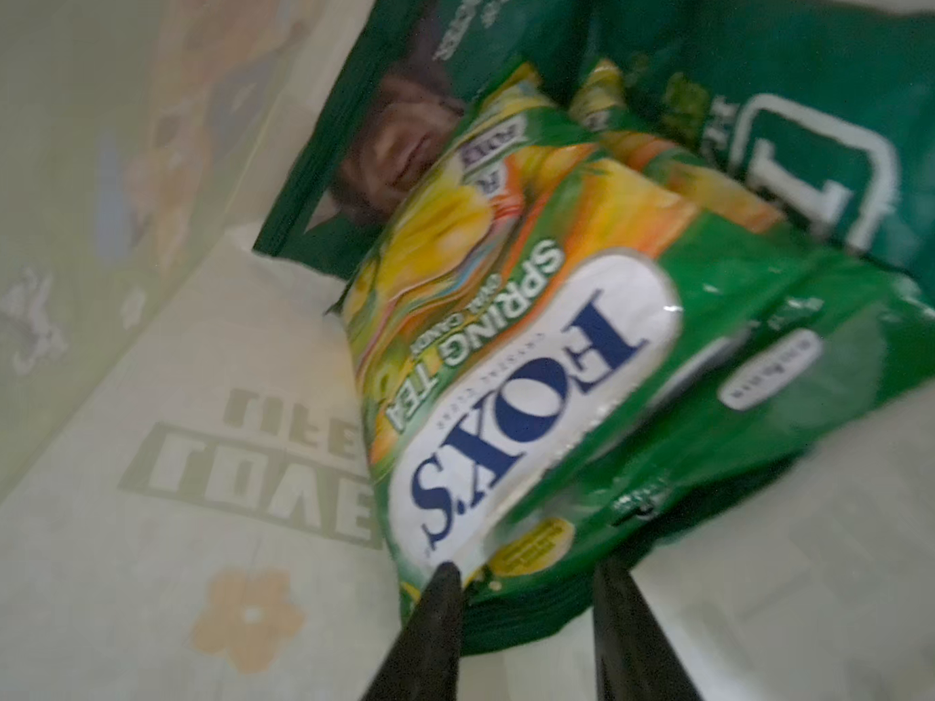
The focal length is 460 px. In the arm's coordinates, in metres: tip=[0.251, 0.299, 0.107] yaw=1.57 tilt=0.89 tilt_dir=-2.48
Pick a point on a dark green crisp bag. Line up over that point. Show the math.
Dark green crisp bag: pixel (900, 123)
Going straight down, the gripper lands at: (635, 533)
Error right in the picture ≈ 0.073 m
Error up in the picture ≈ 0.103 m
Picture right, in the arm's axes = (cos(yaw), sin(yaw)) = (cos(1.57), sin(1.57)) = (0.001, 1.000)
Picture up, in the arm's axes = (-sin(yaw), cos(yaw)) = (-1.000, 0.001)
Move = error right × picture right + error up × picture up = 0.073 × (0.001, 1.000) + 0.103 × (-1.000, 0.001) = (-0.103, 0.073) m
Target = tip + move = (0.251, 0.299) + (-0.103, 0.073) = (0.148, 0.372) m
Distance to move = √((-0.103)² + 0.073²) = 0.126 m
Lined up before the move (within 0.02 m)? 0.126 ≥ 0.02, so no
